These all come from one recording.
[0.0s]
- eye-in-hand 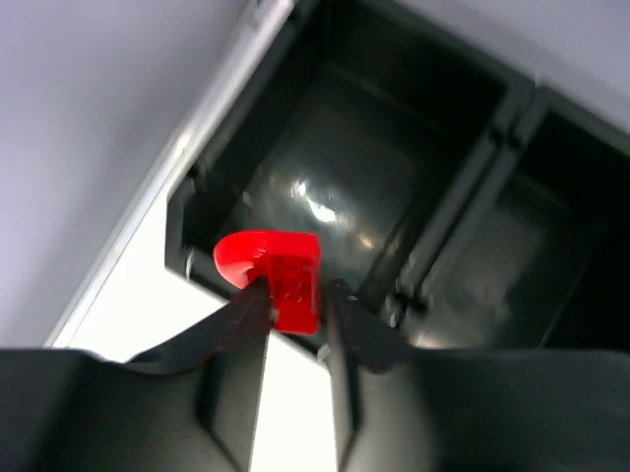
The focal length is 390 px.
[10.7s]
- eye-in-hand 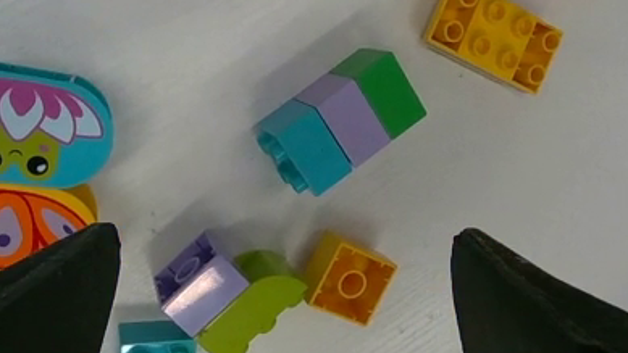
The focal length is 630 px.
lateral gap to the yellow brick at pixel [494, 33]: right by 9 centimeters
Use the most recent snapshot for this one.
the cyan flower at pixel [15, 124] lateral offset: left by 9 centimeters
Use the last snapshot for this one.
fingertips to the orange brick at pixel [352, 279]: 14 centimeters
